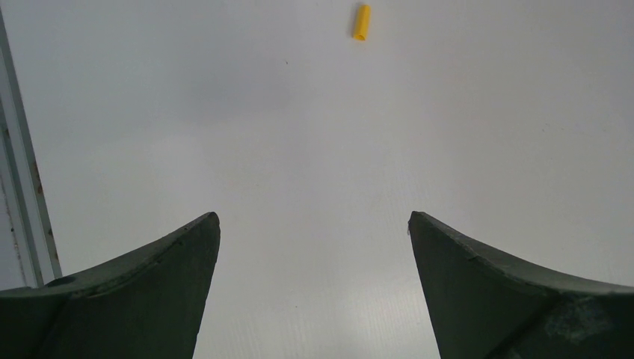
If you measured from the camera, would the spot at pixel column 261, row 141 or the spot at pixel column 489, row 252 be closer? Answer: That's the spot at pixel column 489, row 252.
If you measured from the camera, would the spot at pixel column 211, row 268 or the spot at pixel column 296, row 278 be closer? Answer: That's the spot at pixel column 211, row 268.
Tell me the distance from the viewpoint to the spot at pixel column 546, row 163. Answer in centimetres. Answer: Somewhere near 33.2 cm.
